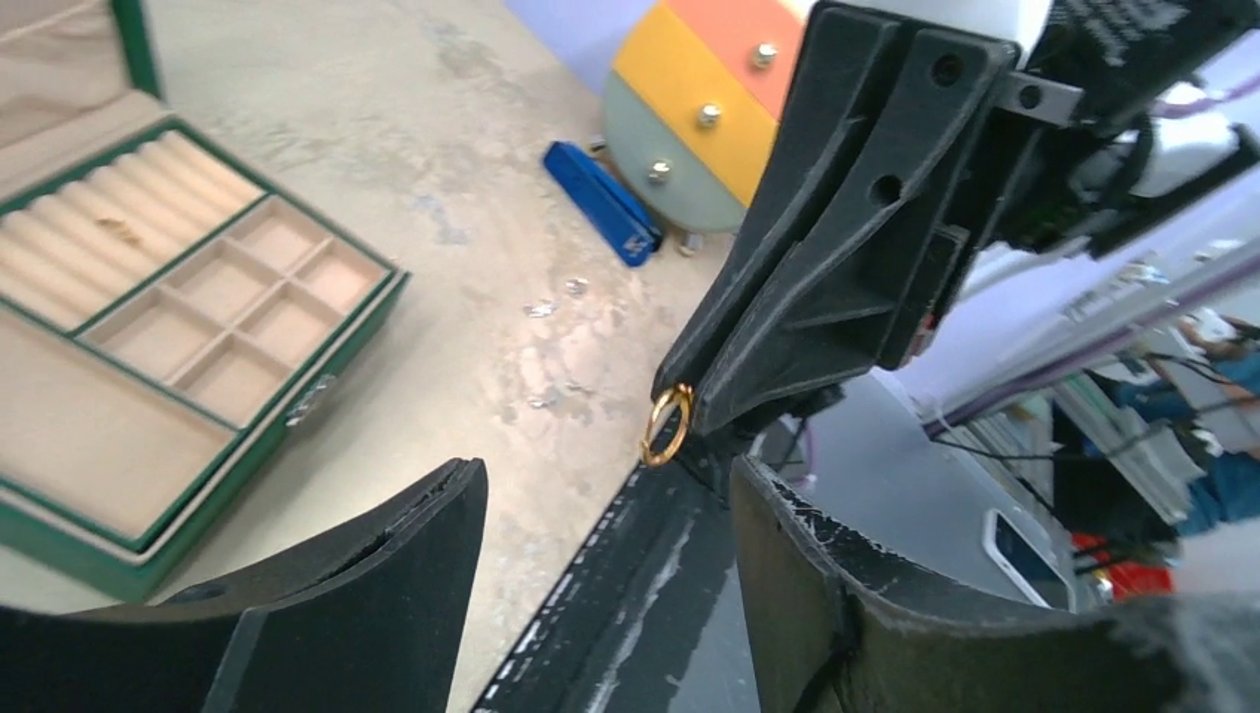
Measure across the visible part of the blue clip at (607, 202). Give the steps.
Actual size ~ 14.7 cm
Opposite edges: (557, 143), (650, 254)
Size in the image = sqrt((650 - 557)**2 + (254 - 143)**2) = 145 px
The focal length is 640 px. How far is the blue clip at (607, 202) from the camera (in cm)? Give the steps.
Distance from the camera = focal length * actual size / size in the image = 640 * 14.7 / 145 = 64.9 cm
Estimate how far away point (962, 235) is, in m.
0.190
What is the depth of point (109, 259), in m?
0.325
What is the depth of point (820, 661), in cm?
7.6
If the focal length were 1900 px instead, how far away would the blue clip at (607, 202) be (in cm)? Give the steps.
Distance from the camera = focal length * actual size / size in the image = 1900 * 14.7 / 145 = 192.6 cm
